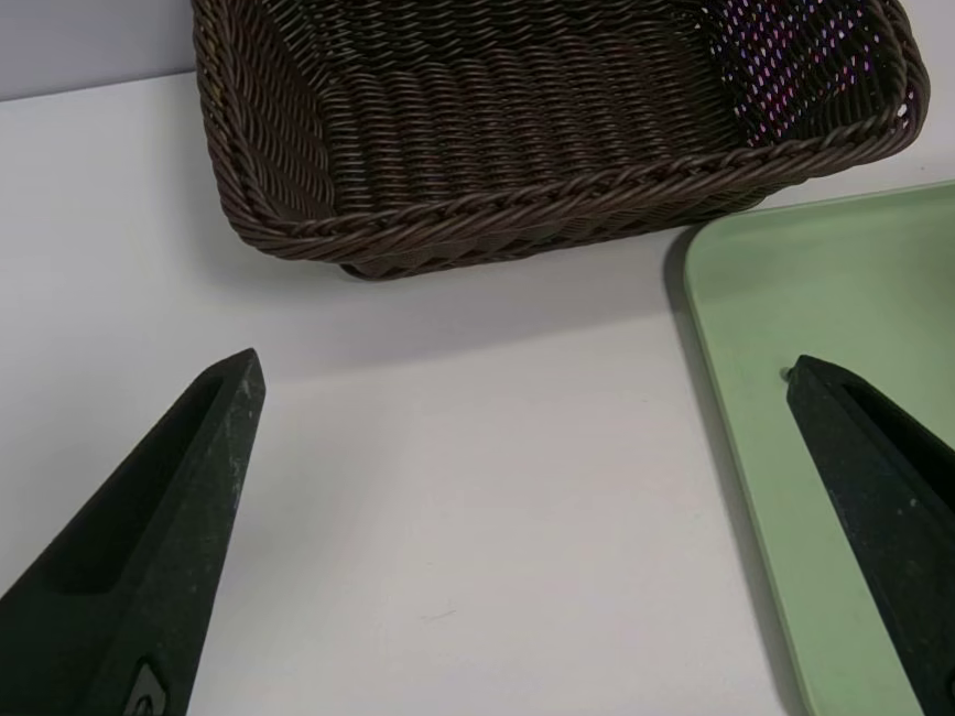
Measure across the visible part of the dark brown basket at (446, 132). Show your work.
Actual size ≈ 28.9 cm
Edge pixels: (208, 137), (913, 137)
Size in the image = 913 − 208 = 705 px
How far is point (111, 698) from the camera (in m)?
0.07
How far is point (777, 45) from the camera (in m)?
0.36
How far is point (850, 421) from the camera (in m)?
0.10
